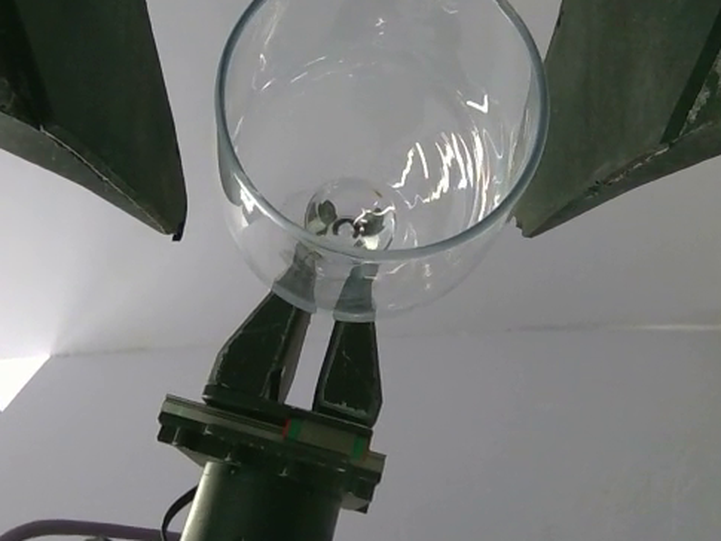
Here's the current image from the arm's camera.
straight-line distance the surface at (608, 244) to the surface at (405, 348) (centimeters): 26.7
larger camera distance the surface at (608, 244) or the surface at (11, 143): surface at (608, 244)
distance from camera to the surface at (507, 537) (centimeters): 46.8
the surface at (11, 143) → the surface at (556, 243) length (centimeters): 66.7
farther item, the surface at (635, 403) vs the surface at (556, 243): surface at (556, 243)
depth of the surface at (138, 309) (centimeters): 76.5
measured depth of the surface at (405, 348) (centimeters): 73.4
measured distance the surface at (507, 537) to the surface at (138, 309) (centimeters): 53.5
